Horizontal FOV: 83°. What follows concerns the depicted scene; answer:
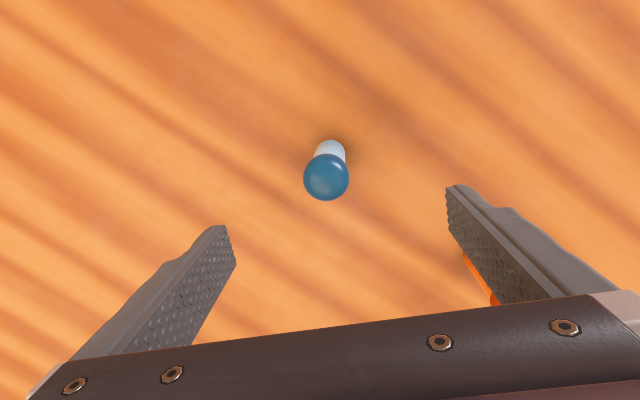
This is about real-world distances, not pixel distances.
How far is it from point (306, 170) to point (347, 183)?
2.4cm

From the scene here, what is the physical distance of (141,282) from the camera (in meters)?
0.314

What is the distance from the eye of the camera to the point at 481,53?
0.242 meters

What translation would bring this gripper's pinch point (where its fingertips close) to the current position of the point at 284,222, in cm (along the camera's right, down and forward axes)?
(-3.6, 0.4, 10.4)

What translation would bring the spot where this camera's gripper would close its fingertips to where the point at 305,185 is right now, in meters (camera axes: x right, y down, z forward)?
(-0.016, -0.022, 0.018)

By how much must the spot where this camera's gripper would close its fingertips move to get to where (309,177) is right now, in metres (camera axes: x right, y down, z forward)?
(-0.014, -0.026, 0.014)

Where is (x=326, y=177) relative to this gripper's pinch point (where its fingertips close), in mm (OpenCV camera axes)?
(-4, -26, 12)

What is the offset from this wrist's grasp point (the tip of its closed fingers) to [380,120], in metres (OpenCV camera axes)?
(0.035, -0.071, 0.074)

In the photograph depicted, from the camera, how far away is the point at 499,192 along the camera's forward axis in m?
0.271

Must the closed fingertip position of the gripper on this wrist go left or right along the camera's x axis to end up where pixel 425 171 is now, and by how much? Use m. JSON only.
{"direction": "right", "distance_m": 0.070}

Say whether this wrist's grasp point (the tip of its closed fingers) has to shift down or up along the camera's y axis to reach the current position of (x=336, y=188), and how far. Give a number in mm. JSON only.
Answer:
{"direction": "up", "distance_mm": 20}

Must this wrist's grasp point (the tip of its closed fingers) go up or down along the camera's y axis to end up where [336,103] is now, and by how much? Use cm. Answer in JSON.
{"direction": "up", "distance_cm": 8.2}

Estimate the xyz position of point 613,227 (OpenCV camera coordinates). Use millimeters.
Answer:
(221, 21, 274)

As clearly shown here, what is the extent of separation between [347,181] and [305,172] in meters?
0.024

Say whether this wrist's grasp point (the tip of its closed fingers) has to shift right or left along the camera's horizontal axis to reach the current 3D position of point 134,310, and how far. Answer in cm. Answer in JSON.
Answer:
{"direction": "left", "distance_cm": 6.8}

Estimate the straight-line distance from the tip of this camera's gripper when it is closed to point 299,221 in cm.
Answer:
10.5

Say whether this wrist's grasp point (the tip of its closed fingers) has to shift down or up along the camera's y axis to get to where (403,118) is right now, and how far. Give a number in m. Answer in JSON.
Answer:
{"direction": "up", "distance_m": 0.072}

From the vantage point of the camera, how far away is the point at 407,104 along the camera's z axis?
255 mm

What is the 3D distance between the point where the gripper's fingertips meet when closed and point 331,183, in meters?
0.027

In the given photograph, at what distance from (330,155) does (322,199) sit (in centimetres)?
2.5
